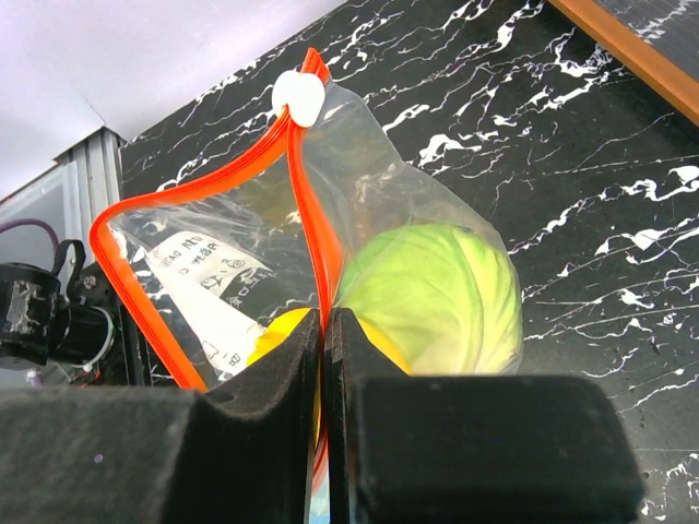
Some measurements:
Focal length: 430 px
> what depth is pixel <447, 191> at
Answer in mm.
386 mm or so.
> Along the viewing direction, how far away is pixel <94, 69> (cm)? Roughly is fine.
Around 52 cm.
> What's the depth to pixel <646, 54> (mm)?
About 344 mm.
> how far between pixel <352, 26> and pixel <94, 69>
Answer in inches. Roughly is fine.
Estimated: 13 in.
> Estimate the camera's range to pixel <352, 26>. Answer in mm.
The depth is 504 mm.
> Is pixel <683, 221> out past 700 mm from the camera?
No
